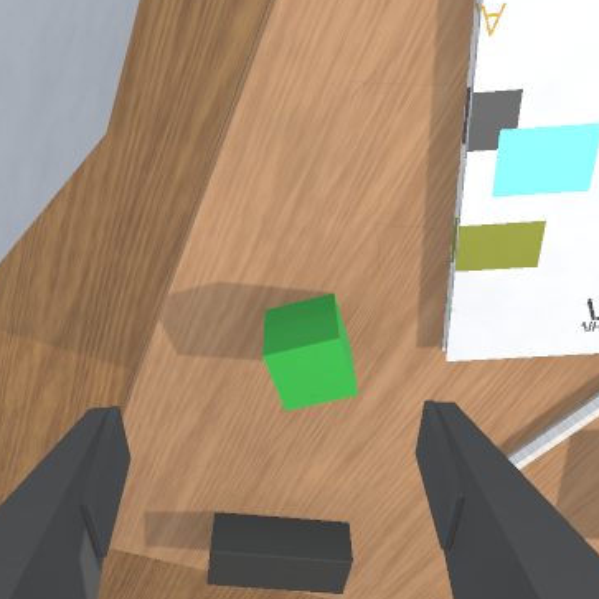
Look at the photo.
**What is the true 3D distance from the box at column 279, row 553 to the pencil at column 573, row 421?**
19.0 centimeters

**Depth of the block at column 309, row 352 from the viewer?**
25.7 centimeters

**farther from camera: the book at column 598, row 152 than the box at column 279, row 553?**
No

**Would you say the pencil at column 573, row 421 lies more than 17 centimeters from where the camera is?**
Yes

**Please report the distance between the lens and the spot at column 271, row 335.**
26.8 centimeters

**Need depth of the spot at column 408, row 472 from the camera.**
35.8 centimeters

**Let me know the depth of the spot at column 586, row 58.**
21.3 centimeters

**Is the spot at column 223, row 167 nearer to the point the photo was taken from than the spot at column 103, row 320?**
Yes

